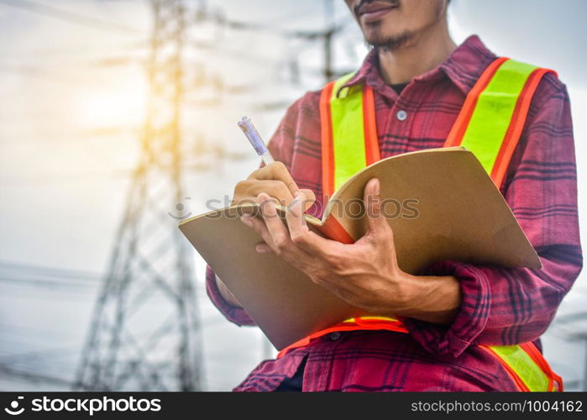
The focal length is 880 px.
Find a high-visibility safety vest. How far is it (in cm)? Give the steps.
Pixel: (472, 133)
Opposite edges: (351, 75), (520, 390)
Size in the image = sqrt((520 - 351)**2 + (390 - 75)**2) = 357 px
Physical size ~ 46.8 cm
Distance from the camera = focal length * physical size / size in the image = 880 * 46.8 / 357 = 115.4 cm
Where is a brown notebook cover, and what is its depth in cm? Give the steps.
Pixel: (419, 238)
Opposite edges: (222, 280), (505, 202)
Size in the image = sqrt((505 - 222)**2 + (280 - 202)**2) = 294 px
Physical size ~ 32.2 cm
Distance from the camera = focal length * physical size / size in the image = 880 * 32.2 / 294 = 96.4 cm
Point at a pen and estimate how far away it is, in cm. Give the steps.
Pixel: (255, 139)
Opposite edges: (243, 117), (270, 163)
Size in the image = sqrt((270 - 243)**2 + (163 - 117)**2) = 53 px
Physical size ~ 6.4 cm
Distance from the camera = focal length * physical size / size in the image = 880 * 6.4 / 53 = 106.3 cm
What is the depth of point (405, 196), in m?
0.934
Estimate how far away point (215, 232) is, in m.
1.005
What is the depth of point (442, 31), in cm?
126.8
